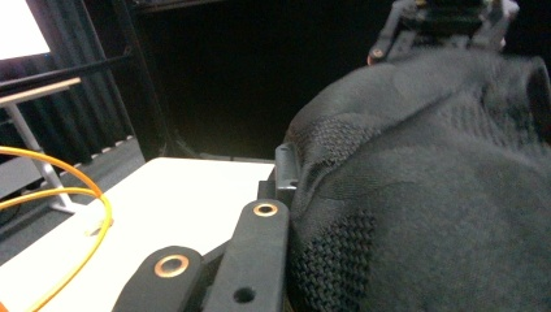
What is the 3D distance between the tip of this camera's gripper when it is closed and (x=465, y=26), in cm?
15.0

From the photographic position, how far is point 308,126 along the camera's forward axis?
0.092 metres

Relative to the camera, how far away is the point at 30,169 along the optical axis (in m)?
1.521

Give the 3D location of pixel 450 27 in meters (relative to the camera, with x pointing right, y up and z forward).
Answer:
(0.110, 0.081, 0.176)

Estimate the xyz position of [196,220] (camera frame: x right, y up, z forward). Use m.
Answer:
(-0.134, -0.108, 0.479)

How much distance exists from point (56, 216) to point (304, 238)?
205.1cm

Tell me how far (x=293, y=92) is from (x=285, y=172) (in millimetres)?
901

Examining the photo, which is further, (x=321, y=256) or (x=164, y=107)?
(x=164, y=107)

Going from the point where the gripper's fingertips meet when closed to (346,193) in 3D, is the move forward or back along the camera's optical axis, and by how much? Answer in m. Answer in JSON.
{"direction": "back", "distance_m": 0.042}

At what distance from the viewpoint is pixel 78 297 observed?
0.365 meters

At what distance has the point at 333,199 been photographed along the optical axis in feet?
0.240

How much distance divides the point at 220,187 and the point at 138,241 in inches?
6.82

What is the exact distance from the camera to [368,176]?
2.72 inches

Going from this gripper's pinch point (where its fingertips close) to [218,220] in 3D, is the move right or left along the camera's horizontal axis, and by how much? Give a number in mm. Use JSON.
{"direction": "left", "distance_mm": 104}

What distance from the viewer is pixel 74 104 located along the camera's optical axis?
6.771 feet

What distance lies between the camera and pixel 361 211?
66 millimetres

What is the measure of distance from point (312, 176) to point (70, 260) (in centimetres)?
49.8

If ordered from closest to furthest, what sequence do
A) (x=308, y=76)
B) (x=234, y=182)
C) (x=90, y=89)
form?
(x=234, y=182) → (x=308, y=76) → (x=90, y=89)

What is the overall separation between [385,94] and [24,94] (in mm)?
1351

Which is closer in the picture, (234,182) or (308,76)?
(234,182)

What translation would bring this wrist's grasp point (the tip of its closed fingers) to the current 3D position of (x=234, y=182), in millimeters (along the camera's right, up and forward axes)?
(-93, -46, 458)

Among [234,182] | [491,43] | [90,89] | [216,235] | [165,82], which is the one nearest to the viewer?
[491,43]

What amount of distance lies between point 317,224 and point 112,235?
19.74 inches

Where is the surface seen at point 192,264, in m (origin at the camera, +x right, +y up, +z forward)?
(-0.019, -0.024, 0.064)

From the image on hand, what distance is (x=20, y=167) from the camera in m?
1.476

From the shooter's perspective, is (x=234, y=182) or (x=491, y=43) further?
(x=234, y=182)

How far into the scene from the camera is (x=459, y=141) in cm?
6.7
